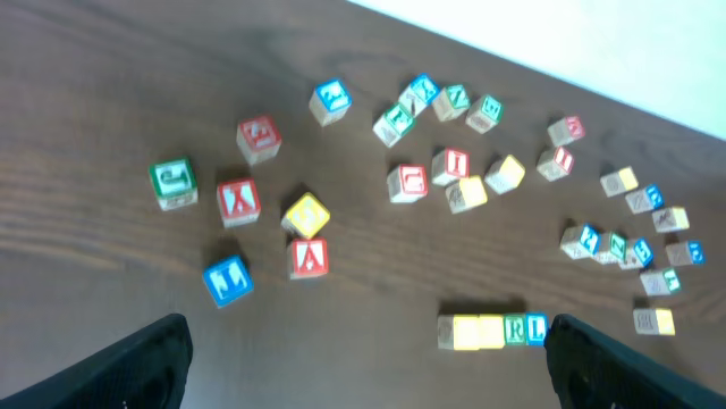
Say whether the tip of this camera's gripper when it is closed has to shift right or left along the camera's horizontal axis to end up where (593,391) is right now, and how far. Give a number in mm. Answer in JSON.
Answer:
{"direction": "right", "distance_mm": 50}

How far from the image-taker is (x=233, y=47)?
0.381 metres

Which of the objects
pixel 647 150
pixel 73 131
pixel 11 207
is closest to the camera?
pixel 11 207

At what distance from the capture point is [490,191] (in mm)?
457

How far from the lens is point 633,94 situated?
60.8cm

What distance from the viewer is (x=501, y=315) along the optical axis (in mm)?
375

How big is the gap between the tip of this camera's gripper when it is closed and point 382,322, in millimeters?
278

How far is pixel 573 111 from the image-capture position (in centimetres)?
56.3

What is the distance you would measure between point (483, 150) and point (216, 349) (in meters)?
0.374

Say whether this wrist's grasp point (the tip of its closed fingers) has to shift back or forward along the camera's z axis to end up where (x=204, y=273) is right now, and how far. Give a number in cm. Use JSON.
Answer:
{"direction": "forward", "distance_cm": 19.1}

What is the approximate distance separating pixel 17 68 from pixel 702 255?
2.736 ft

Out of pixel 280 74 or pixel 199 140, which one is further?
pixel 280 74

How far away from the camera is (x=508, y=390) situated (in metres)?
0.391

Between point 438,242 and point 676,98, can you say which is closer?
point 438,242

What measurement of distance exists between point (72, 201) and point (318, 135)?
0.221 meters

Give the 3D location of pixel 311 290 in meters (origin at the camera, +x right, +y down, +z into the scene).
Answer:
(-0.051, 0.079, 0.343)

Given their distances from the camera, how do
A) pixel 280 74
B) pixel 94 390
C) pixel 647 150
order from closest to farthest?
pixel 94 390 < pixel 280 74 < pixel 647 150

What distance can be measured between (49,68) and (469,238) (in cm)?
43.4

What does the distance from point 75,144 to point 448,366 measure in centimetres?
39.6

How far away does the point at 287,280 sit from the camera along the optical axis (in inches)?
13.30

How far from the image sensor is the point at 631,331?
0.483 metres

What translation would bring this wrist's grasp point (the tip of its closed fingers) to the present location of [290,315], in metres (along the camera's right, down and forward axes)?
(-0.066, 0.065, 0.235)

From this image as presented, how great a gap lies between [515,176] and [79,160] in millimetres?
436

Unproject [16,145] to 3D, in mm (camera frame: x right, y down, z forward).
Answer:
(-276, -47, 288)

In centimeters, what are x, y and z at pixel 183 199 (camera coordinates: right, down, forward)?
(-15.3, -0.5, 30.7)

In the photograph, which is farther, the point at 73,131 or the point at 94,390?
the point at 73,131

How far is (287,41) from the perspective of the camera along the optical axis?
0.407 m
